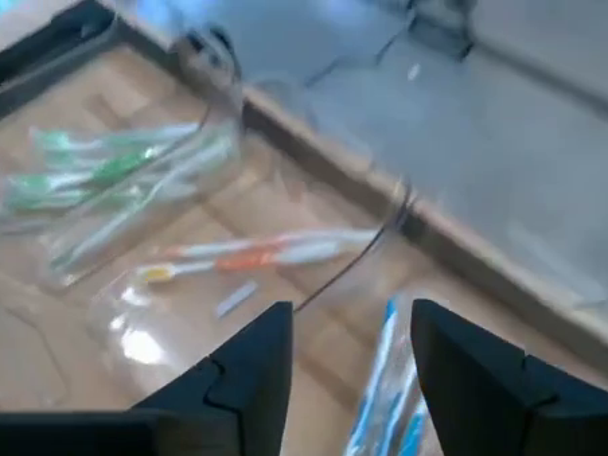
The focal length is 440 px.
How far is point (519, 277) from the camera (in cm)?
32.8
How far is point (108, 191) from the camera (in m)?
0.401
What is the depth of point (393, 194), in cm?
37.5
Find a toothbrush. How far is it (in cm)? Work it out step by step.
Pixel: (319, 252)
Opposite edges: (139, 276), (342, 248)
Size in the image = sqrt((342 - 139)^2 + (276 - 248)^2) = 205 px
Real size ≈ 17.6 cm
Distance = focal length * real size / size in the image = 440 * 17.6 / 205 = 37.8 cm
